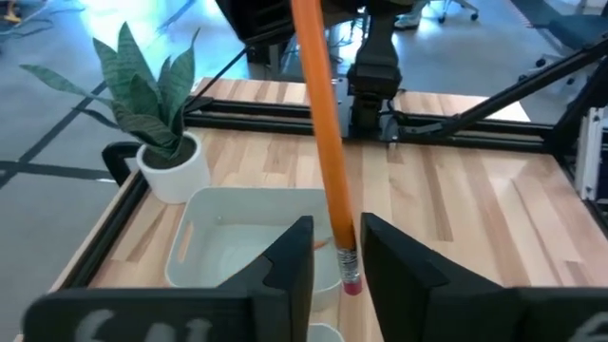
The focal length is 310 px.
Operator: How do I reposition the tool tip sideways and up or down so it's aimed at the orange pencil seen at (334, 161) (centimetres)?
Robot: left 0.2, up 2.7
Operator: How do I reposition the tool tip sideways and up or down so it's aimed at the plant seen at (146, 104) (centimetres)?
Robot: left 21.3, up 0.6
